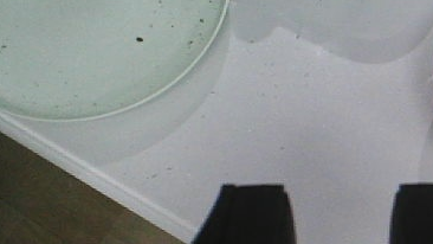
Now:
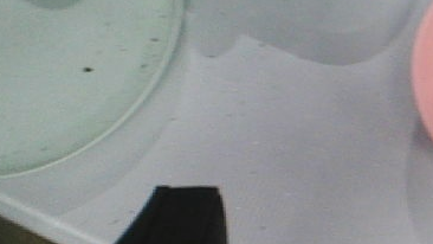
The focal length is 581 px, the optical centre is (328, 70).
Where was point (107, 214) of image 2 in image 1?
[143, 173]
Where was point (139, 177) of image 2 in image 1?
[177, 140]
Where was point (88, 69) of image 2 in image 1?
[139, 39]
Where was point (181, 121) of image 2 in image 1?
[217, 97]
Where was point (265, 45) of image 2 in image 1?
[299, 37]
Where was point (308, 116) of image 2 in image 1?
[332, 105]
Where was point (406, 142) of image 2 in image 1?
[419, 138]
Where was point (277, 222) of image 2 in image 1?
[296, 196]
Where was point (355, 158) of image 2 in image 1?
[372, 146]
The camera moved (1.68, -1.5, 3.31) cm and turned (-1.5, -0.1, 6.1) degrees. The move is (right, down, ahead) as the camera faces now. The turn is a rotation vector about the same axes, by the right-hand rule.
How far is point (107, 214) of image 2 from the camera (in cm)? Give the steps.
Match in image 1: (143, 173)
Lens distortion: small
With the camera's turn undone = (143, 173) rotated by (1.5, 0.1, -6.1) degrees = (156, 176)
Disparity in x = 156 - 107 = 49 px
Pixels from centre = 156 - 328 = -172 px
Depth = (focal length * move right - pixels from centre * move ahead) / disparity = (581 * 1.68 - (-172) * 3.31) / 49 = (976.08 - (-569.32)) / 49 = 1545.4 / 49 = 31.5 cm
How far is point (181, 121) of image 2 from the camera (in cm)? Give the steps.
Match in image 1: (217, 97)
Lens distortion: small
With the camera's turn undone = (217, 97) rotated by (1.5, 0.1, -6.1) degrees = (221, 93)
Disparity in x = 221 - 181 = 40 px
Pixels from centre = 221 - 328 = -107 px
Depth = (focal length * move right - pixels from centre * move ahead) / disparity = (581 * 1.68 - (-107) * 3.31) / 40 = (976.08 - (-354.17)) / 40 = 1330.25 / 40 = 33.3 cm
